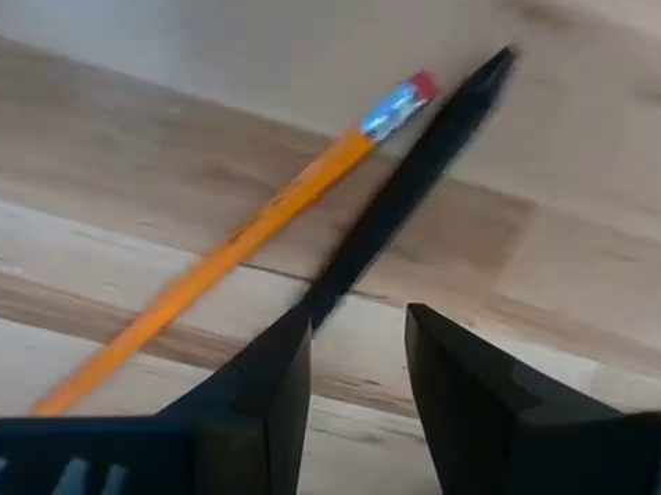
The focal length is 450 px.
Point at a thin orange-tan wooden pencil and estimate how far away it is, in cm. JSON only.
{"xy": [233, 241], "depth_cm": 12.7}
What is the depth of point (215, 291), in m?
0.137
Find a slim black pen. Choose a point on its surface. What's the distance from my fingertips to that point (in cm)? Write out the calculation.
Where the fingertips would meet: pixel (365, 323), depth ≈ 10.9 cm
Slim black pen: pixel (403, 183), depth ≈ 11.5 cm
Forward = object depth − fingertip depth = 11.5 − 10.9 = 0.6 cm
Right of the fingertips ≈ 1.0 cm
Down from the fingertips ≈ -3.5 cm
Straight-line distance = √(forward² + right² + down²) = √(0.6² + 1.0² + (-3.5)²) = 3.7 cm
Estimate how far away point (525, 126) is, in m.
0.106
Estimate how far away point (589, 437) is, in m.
0.045
